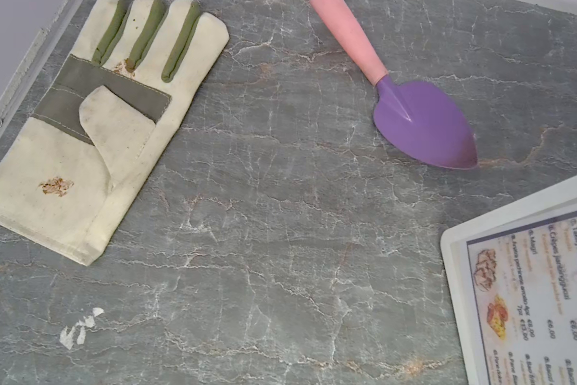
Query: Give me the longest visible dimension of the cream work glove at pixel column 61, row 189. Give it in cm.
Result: Estimated 25.4 cm.
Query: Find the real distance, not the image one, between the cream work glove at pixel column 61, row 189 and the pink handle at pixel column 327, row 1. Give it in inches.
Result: It comes to 11.5 in.
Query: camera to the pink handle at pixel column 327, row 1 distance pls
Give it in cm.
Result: Estimated at 30.1 cm.
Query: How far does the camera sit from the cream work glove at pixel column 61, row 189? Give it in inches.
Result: Its depth is about 11.5 in.
